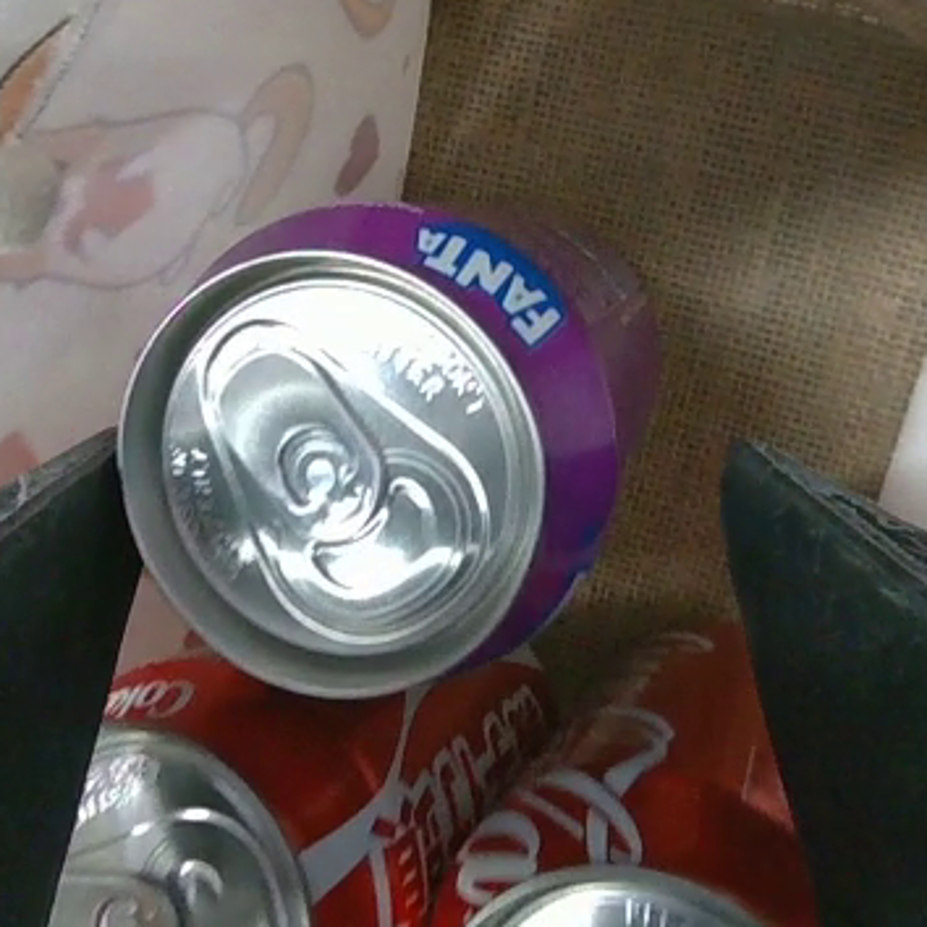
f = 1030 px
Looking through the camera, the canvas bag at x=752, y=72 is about 20.8 centimetres away.
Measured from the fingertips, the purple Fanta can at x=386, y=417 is 3.4 centimetres away.
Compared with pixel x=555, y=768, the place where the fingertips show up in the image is higher.
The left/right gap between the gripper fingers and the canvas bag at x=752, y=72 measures 6.0 centimetres to the right.
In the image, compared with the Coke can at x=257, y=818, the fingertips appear higher.
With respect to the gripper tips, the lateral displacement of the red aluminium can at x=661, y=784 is 2.8 centimetres to the right.
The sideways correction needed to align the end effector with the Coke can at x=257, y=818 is 2.4 centimetres to the left.
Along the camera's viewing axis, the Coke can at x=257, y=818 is 12.9 centimetres out.
